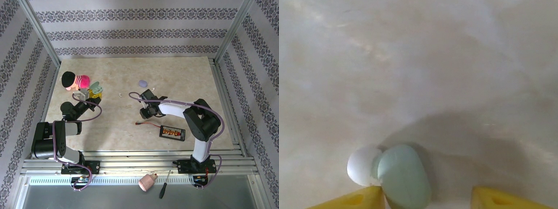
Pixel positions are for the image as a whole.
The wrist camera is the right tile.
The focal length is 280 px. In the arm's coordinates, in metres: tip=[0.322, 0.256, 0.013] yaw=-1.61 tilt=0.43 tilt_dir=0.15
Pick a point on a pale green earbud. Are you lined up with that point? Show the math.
Pale green earbud: at (405, 179)
Spot straight below the gripper: (430, 197)
Gap right in the image ≈ -0.008 m
Gap up in the image ≈ 0.008 m
Image right, in the arm's axes = (cos(yaw), sin(yaw)) = (cos(-1.61), sin(-1.61)) = (-0.039, -0.999)
Image up, in the arm's axes = (-sin(yaw), cos(yaw)) = (0.999, -0.039)
Move = gap right * image right + gap up * image up = -0.008 * (-0.039, -0.999) + 0.008 * (0.999, -0.039) = (0.008, 0.008) m
Target = tip + move = (0.322, 0.256) + (0.008, 0.008) = (0.330, 0.264) m
Distance to move = sqrt(0.008^2 + 0.008^2) = 0.011 m
Lined up (within 0.02 m)? 0.011 < 0.02, so yes
